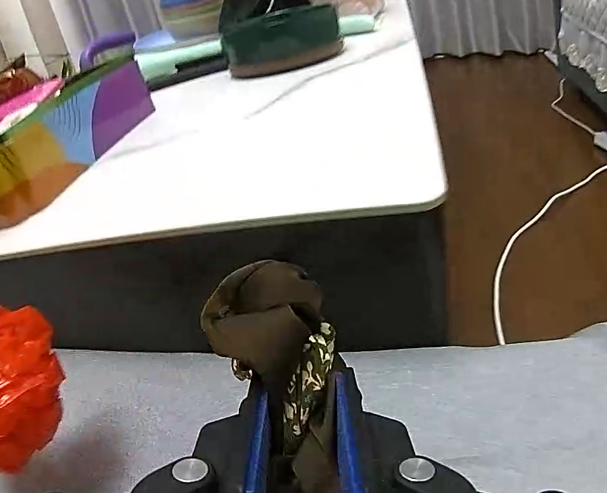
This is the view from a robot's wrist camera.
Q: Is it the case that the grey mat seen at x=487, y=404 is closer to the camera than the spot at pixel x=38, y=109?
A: Yes
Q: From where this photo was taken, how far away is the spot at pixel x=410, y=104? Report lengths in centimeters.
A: The spot at pixel x=410, y=104 sits about 31.0 centimeters away.
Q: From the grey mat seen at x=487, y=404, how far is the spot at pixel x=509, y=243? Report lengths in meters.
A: Roughly 0.645 meters.
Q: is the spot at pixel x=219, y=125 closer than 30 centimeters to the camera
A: No
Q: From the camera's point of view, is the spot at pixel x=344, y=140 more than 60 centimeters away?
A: No
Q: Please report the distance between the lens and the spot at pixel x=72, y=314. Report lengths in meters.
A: It's roughly 0.305 meters from the lens.
